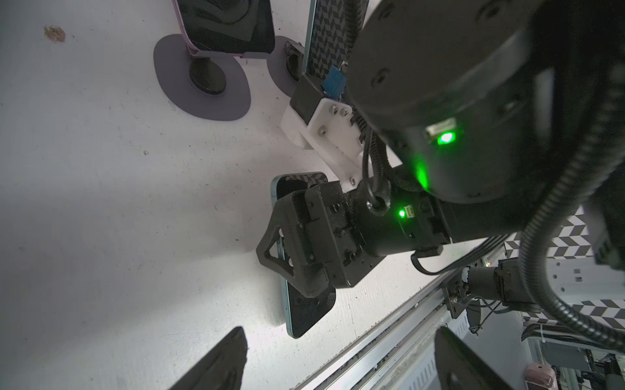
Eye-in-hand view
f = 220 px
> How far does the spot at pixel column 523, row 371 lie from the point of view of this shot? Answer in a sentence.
In camera coordinates, the spot at pixel column 523, row 371 has a depth of 60.3 centimetres.
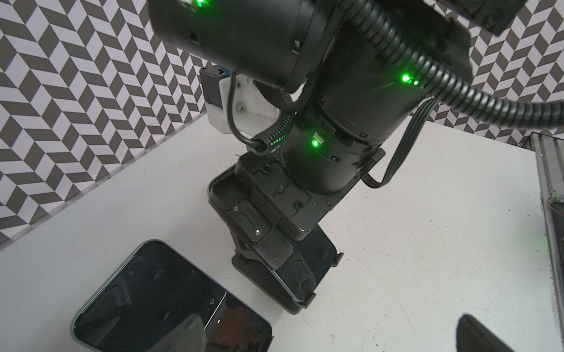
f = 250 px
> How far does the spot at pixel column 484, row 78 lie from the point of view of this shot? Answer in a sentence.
In camera coordinates, the spot at pixel column 484, row 78 has a depth of 48.2 centimetres.
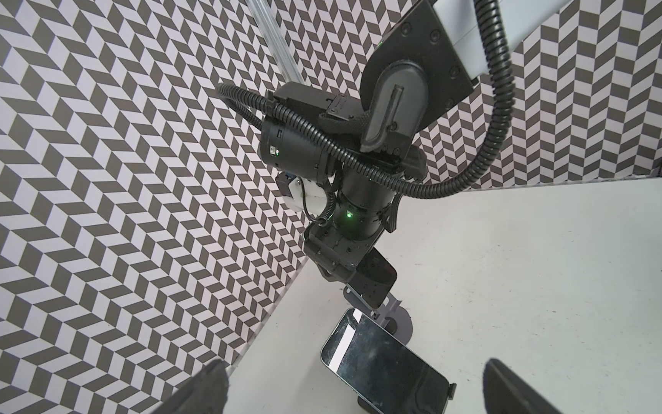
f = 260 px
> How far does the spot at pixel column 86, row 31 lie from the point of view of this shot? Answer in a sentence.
In camera coordinates, the spot at pixel column 86, row 31 has a depth of 43.0 centimetres.
